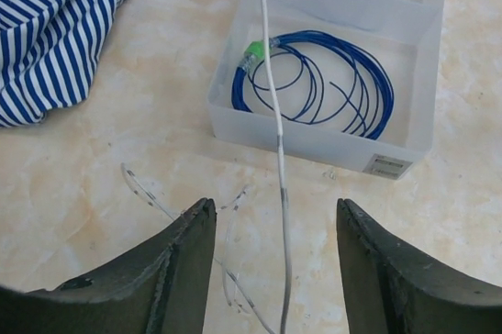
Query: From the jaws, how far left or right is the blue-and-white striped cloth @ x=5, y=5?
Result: 23.5 centimeters to the left
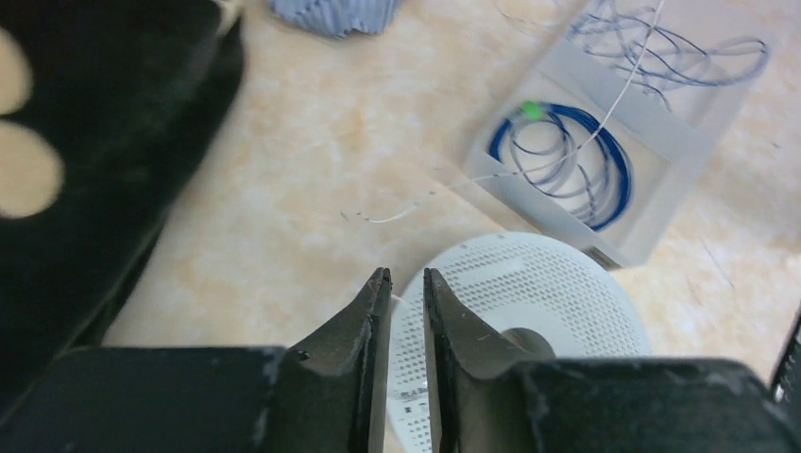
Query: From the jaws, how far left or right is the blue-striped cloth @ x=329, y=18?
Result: 7.8 centimeters to the left
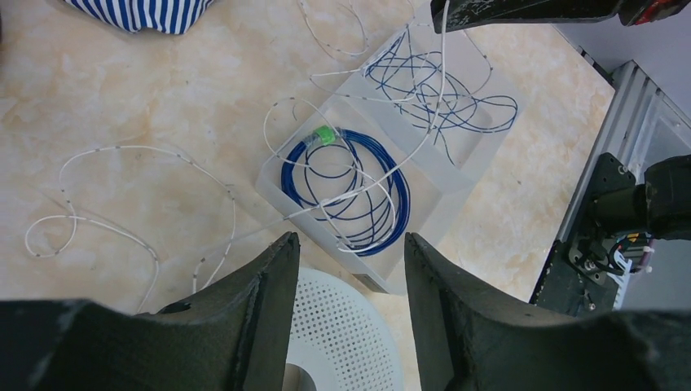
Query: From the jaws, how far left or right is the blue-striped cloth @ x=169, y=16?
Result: 17.3 centimeters to the left
